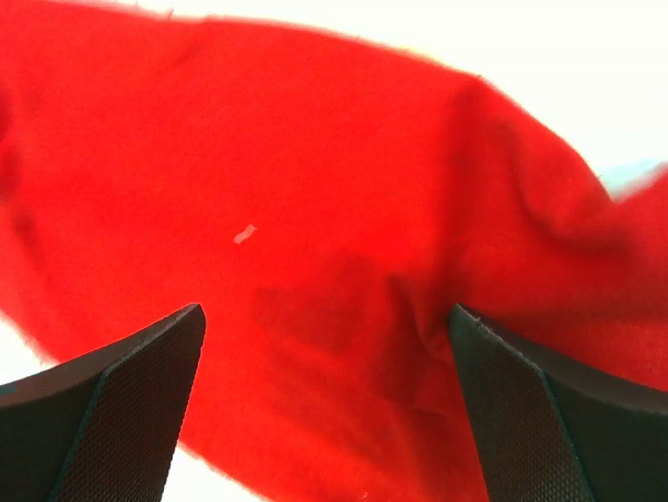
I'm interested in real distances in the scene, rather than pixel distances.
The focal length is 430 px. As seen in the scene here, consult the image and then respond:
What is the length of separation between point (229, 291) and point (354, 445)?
3.27 inches

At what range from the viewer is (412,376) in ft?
0.53

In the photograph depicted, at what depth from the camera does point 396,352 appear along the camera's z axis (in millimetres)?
161

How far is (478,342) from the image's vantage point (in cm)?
11.9

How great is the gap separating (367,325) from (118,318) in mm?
137

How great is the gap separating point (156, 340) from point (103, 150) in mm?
132

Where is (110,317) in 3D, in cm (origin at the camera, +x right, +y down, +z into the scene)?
(-11.7, 3.5, 22.1)

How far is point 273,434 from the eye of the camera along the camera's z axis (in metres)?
0.19

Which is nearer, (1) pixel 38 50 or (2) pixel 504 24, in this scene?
(2) pixel 504 24

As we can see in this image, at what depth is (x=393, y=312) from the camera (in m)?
0.16

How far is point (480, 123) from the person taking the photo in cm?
13.1

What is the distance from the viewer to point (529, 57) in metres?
0.12

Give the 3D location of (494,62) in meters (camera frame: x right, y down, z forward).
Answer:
(0.048, -0.056, 0.129)

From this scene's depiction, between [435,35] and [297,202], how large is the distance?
0.07 meters

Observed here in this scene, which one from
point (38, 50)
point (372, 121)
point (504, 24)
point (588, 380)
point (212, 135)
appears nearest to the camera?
point (588, 380)

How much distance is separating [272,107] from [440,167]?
67 millimetres

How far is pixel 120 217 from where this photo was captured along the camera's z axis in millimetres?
204

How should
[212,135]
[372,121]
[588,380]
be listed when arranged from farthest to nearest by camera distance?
[212,135] → [372,121] → [588,380]

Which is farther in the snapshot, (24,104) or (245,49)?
(24,104)

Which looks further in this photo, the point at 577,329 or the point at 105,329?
the point at 105,329

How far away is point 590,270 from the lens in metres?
0.12

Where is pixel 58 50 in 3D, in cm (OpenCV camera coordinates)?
(-12.8, -9.3, 19.8)

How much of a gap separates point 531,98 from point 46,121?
0.22 m
